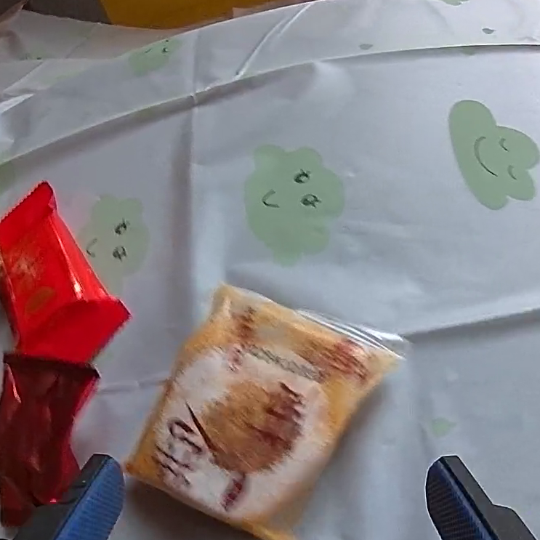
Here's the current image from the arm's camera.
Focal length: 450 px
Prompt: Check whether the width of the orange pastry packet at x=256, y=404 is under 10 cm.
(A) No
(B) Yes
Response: (B) Yes

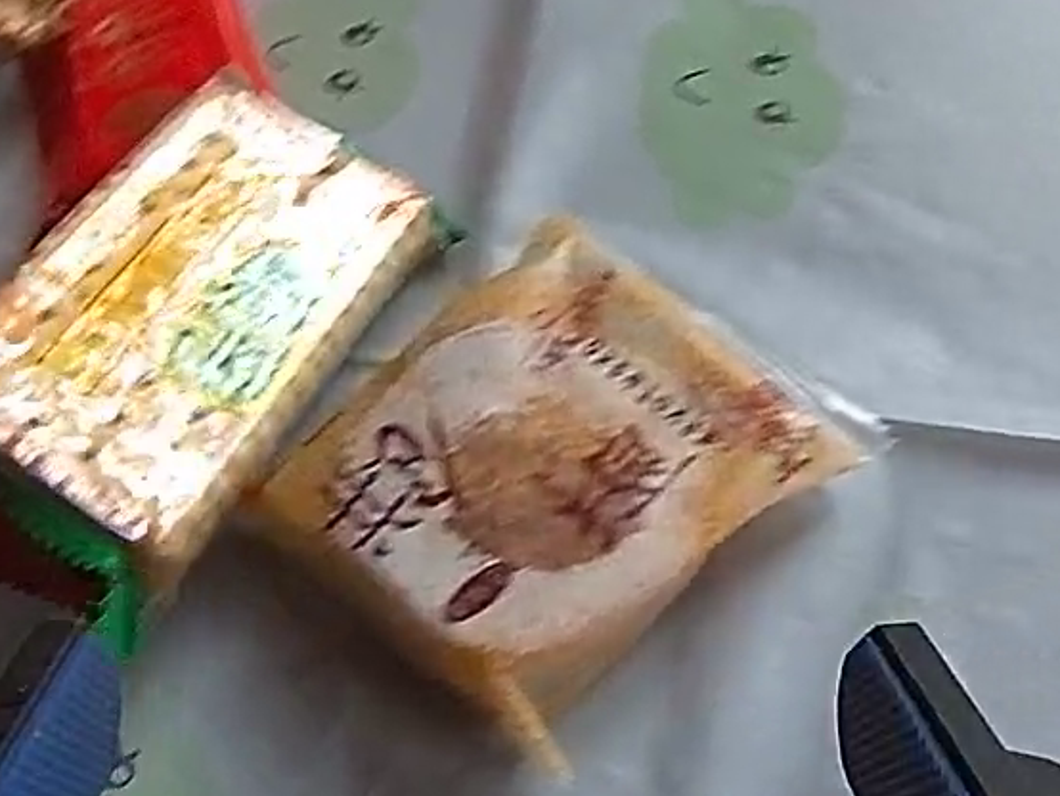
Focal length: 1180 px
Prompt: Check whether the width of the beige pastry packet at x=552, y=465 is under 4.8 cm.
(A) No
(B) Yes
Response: (A) No

